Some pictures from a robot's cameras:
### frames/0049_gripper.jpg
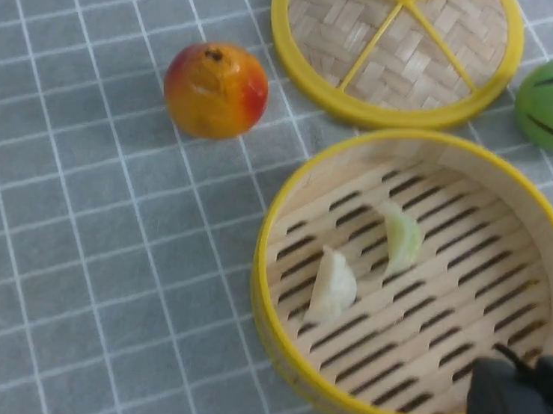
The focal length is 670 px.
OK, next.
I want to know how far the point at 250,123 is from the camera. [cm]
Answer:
about 54.4 centimetres
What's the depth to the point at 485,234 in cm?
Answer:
about 51.2 centimetres
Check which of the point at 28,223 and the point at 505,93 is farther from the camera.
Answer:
the point at 505,93
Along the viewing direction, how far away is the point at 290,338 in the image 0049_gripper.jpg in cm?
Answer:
about 47.2 centimetres
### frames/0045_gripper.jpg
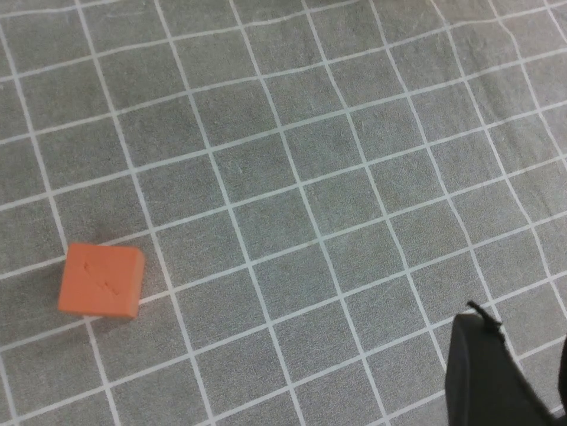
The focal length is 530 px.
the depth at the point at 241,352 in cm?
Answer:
about 32.0 centimetres
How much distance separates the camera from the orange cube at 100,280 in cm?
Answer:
about 28.6 centimetres
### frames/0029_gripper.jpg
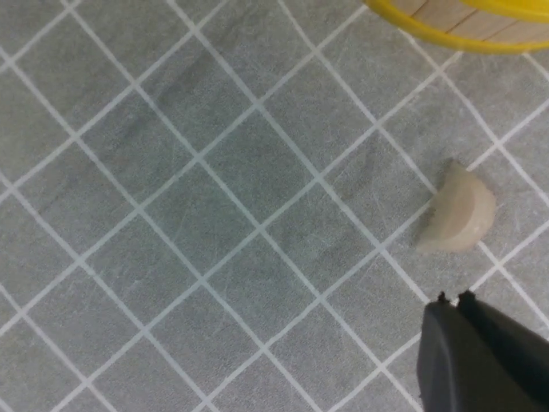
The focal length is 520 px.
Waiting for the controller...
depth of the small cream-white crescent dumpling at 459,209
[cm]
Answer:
about 25.4 centimetres
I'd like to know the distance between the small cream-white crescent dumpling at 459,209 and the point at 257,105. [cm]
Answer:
about 11.1 centimetres
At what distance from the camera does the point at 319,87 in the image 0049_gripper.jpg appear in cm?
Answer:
about 57.7 centimetres
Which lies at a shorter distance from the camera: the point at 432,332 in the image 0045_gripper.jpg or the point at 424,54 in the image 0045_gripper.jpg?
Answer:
the point at 432,332 in the image 0045_gripper.jpg
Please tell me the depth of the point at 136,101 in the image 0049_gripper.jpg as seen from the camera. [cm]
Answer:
about 58.2 centimetres
